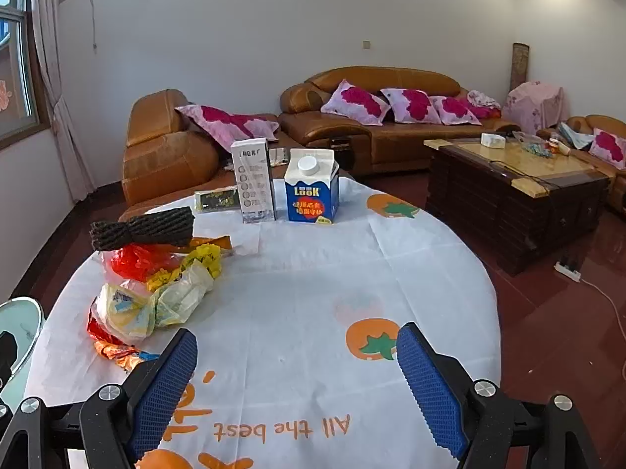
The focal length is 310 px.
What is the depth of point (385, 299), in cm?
32.0
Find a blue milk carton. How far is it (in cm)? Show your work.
Pixel: (311, 187)
Endpoints: (312, 148), (312, 222)
Size in pixels = 222 - 148 = 74 px
Actual size: about 11.5 cm
Distance = focal length * actual size / size in pixels = 310 * 11.5 / 74 = 48.2 cm
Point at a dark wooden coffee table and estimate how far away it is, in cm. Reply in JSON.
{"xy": [516, 192], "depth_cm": 107.1}
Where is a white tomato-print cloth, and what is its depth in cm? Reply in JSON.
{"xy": [308, 281], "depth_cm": 36.2}
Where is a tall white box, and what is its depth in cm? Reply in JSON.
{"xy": [254, 182], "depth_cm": 46.5}
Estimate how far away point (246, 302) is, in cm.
34.0
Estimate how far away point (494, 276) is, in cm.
122.8
